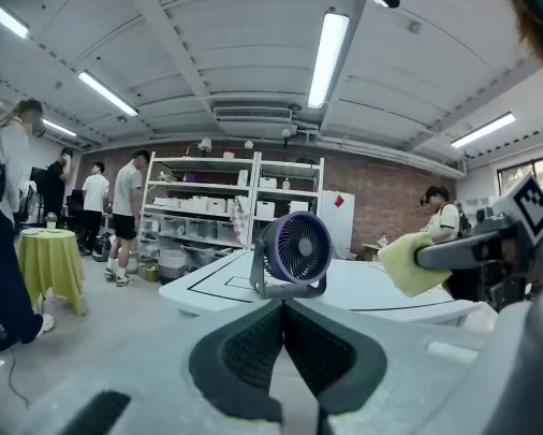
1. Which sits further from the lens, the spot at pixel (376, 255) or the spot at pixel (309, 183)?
spot at pixel (309, 183)
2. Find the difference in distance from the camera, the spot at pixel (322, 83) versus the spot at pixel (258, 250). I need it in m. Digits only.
1.12
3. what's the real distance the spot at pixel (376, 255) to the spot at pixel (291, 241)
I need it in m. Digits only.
2.65
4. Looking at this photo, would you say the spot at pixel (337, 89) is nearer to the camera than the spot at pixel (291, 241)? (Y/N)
N
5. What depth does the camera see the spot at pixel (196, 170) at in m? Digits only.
3.07
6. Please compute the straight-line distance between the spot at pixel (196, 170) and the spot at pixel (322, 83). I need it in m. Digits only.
2.67
